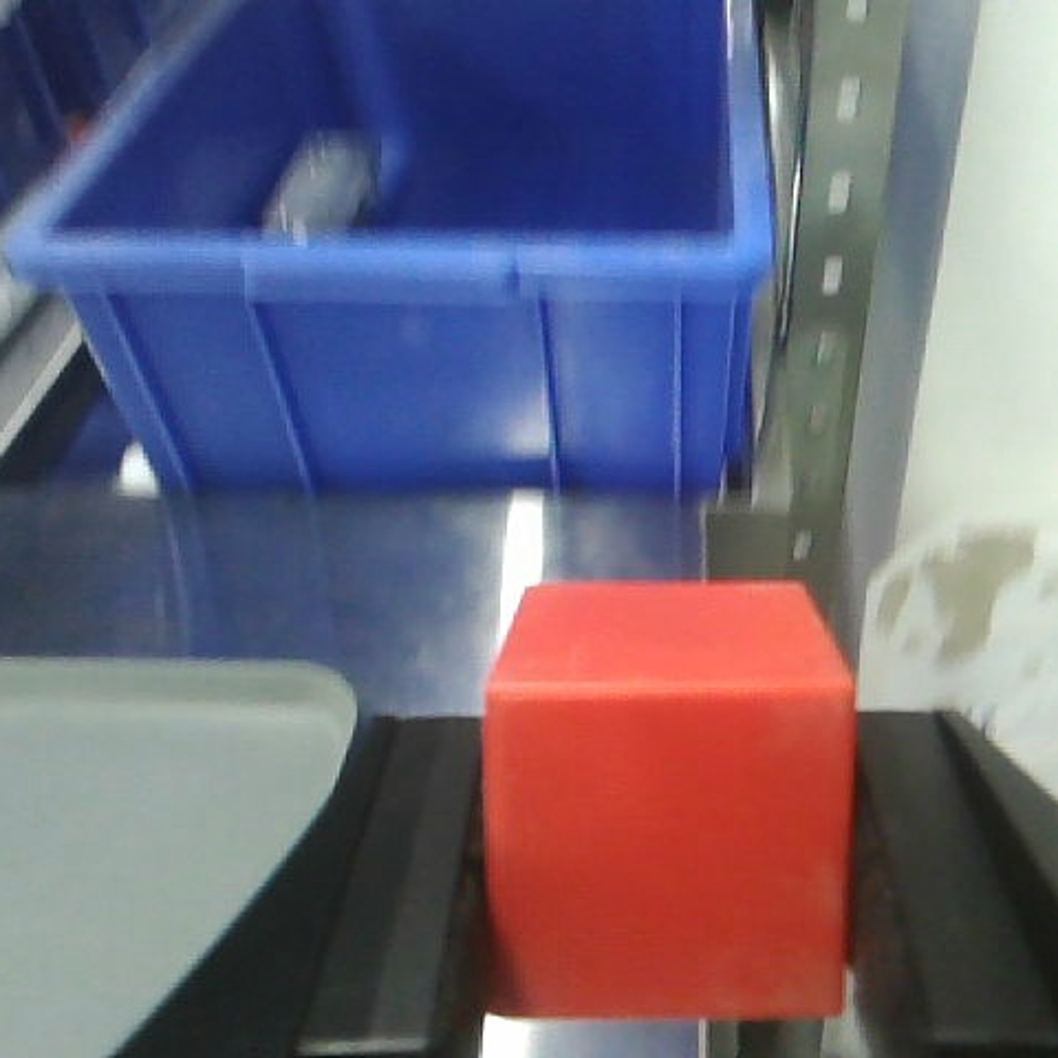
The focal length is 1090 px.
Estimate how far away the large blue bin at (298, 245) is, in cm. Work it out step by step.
True size: about 34.2 cm
Opposite edges: (9, 245), (770, 245)
Size in the image = 770 - 9 = 761 px
Distance from the camera = focal length * true size / size in the image = 1090 * 34.2 / 761 = 49.0 cm
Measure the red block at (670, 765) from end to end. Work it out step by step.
True size: about 4.6 cm
Opposite edges: (670, 585), (670, 1017)
Size in the image = 1017 - 585 = 432 px
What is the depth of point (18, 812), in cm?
40.4
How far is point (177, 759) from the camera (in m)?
0.424
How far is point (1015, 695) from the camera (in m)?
0.872
